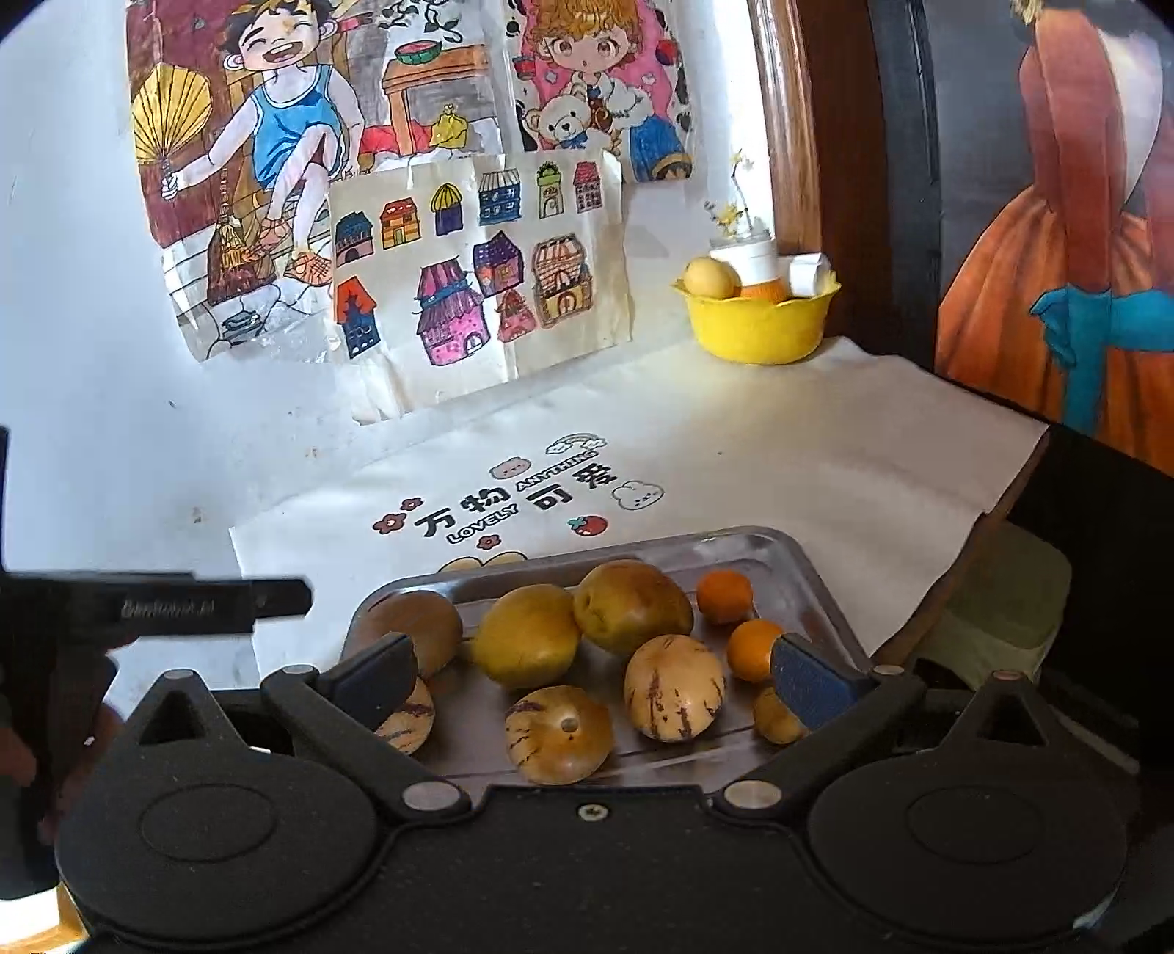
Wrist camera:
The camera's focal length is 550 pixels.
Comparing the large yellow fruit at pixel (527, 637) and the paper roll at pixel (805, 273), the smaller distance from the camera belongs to the large yellow fruit.
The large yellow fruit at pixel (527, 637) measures 5.4 centimetres across.
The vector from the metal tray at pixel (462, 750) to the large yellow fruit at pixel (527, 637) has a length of 7.4 centimetres.
